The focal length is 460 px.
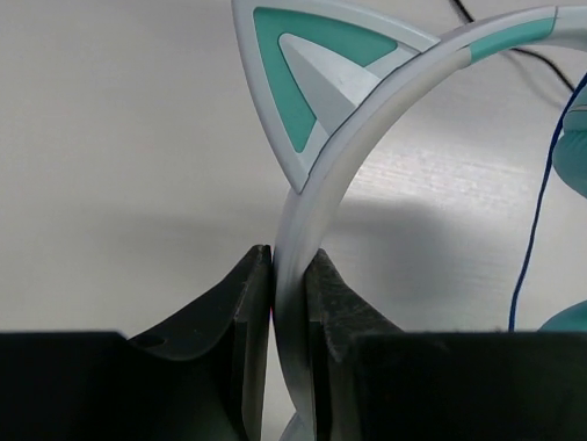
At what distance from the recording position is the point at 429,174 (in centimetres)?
29.0

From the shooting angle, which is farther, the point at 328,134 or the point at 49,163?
the point at 49,163

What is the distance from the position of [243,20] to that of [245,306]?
0.221ft

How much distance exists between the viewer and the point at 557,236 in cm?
29.0

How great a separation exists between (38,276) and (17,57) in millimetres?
137

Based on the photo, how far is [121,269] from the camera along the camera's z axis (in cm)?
27.2

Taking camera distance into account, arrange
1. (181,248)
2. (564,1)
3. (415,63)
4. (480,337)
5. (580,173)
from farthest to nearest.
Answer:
(564,1), (181,248), (580,173), (415,63), (480,337)

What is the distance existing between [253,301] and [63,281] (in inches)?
8.31

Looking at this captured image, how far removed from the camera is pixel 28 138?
277 millimetres

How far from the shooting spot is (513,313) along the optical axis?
283 mm

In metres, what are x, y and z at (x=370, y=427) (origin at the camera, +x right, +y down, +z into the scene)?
(0.005, 0.014, 0.031)

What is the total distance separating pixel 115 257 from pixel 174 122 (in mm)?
89

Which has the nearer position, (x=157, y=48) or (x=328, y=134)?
(x=328, y=134)

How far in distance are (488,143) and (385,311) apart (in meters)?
0.130

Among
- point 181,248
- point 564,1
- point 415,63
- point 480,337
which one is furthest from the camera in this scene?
point 564,1

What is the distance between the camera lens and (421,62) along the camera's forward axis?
11.1 cm

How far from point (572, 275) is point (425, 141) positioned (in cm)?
12.9

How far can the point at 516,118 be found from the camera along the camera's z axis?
29.7 centimetres

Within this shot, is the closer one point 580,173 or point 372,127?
point 372,127

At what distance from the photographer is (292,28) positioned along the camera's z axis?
0.109 meters

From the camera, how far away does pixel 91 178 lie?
10.89 inches

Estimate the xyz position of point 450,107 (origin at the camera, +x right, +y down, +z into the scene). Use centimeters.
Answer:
(10.4, -7.5, 29.5)

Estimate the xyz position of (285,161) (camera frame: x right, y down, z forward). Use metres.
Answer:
(-0.002, -0.015, 0.116)
